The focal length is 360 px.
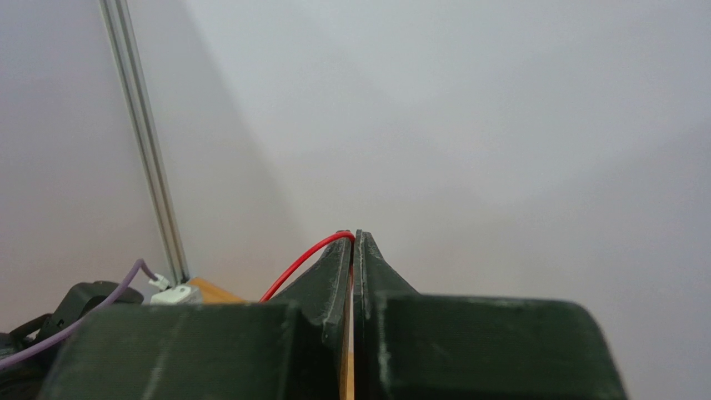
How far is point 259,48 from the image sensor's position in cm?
55.1

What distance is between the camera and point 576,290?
481mm

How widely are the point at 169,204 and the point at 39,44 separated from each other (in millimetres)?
390

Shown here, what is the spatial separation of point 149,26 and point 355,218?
501 millimetres

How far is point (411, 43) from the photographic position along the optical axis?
446mm

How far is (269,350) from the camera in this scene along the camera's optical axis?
1.27 inches

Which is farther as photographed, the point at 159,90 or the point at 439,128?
the point at 159,90

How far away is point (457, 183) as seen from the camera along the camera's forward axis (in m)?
0.494

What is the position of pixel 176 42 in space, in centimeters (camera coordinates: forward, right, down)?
(62.1, -30.4, -27.3)

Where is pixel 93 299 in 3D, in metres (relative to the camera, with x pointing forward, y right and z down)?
(0.368, -0.268, 0.104)

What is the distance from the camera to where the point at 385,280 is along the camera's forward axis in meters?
0.091

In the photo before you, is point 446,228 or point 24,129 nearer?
point 446,228

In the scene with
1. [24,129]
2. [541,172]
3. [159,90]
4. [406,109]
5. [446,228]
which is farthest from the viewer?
[159,90]

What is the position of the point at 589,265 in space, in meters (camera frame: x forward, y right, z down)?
(0.458, 0.308, 0.086)

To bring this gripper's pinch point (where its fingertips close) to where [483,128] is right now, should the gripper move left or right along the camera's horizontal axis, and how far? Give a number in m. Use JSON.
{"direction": "right", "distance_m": 0.167}

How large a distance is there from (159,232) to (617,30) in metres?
0.922

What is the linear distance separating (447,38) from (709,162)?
0.982ft

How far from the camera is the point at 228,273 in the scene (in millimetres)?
865

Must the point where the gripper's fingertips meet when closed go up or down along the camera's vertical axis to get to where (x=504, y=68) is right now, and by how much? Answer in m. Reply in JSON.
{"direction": "up", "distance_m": 0.168}

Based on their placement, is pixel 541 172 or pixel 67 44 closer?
pixel 541 172

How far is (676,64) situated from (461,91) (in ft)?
0.667

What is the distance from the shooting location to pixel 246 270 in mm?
824

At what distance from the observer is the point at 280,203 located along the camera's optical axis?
2.210 feet

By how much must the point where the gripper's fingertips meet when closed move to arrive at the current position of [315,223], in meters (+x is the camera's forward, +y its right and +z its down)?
(0.502, -0.063, 0.027)

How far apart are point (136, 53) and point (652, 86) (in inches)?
31.16

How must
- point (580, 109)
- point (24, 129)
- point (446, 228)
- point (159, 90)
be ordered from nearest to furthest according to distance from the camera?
point (580, 109) → point (446, 228) → point (24, 129) → point (159, 90)

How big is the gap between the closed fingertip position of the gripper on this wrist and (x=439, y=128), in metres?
0.363
